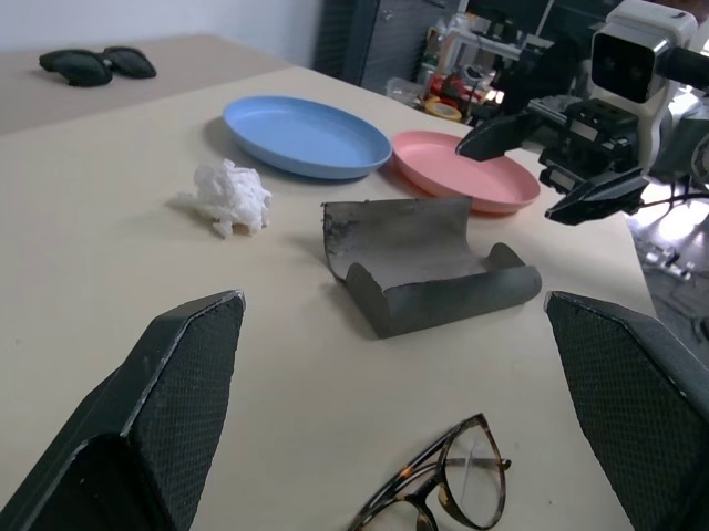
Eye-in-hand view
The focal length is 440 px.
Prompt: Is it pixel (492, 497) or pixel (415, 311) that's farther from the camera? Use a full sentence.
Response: Of pixel (492, 497) and pixel (415, 311), the one farther from the camera is pixel (415, 311).

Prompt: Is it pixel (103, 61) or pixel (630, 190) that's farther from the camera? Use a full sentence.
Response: Of pixel (103, 61) and pixel (630, 190), the one farther from the camera is pixel (103, 61).

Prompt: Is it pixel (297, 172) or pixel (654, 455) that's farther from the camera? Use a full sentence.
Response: Of pixel (297, 172) and pixel (654, 455), the one farther from the camera is pixel (297, 172).

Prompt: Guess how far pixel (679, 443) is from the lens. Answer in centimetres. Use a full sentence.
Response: From where the picture was taken, pixel (679, 443) is about 6.1 cm away.

